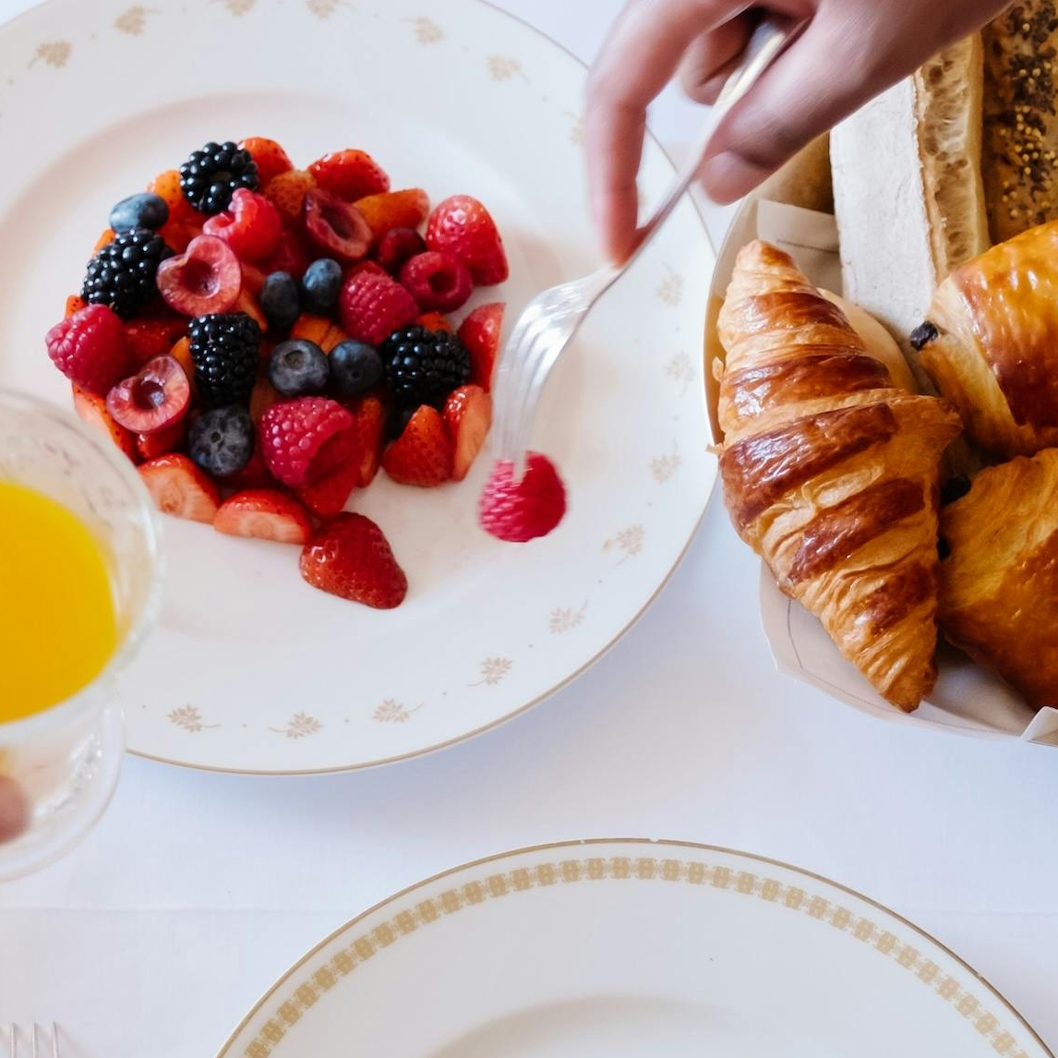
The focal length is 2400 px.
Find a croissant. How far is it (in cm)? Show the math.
Pixel: (833, 470)
Edge pixels: (751, 243), (914, 707)
Size in pixels = √((914 − 751)² + (707 − 243)²) = 492 px
Physical size ≈ 13.1 cm
Depth = focal length × physical size / size in pixels = 2400 × 13.1 / 492 = 63.9 cm
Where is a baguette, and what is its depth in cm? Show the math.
Pixel: (912, 188)
Edge pixels: (881, 323), (955, 42)
Size in pixels = √((955 − 881)² + (323 − 42)²) = 291 px
Physical size ≈ 8.1 cm
Depth = focal length × physical size / size in pixels = 2400 × 8.1 / 291 = 66.8 cm
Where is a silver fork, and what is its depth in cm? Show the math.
Pixel: (584, 293)
Edge pixels: (492, 449), (783, 23)
Size in pixels = √((783 − 492)² + (449 − 23)²) = 516 px
Physical size ≈ 14.7 cm
Depth = focal length × physical size / size in pixels = 2400 × 14.7 / 516 = 68.4 cm
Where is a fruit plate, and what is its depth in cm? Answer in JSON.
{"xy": [313, 90], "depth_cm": 73.0}
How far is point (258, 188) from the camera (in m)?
0.714
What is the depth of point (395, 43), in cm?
72.7
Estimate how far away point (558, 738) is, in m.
0.672
